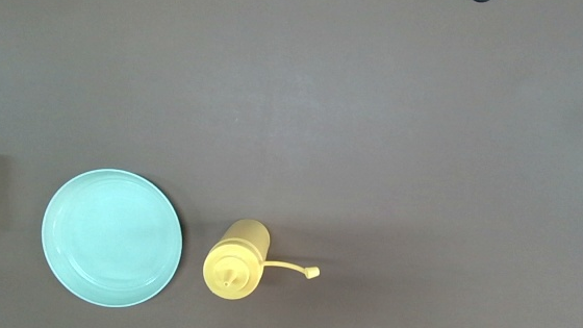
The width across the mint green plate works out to 19.8 cm.
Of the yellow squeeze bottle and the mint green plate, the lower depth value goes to the yellow squeeze bottle.
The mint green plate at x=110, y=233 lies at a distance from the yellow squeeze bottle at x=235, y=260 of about 26.1 cm.
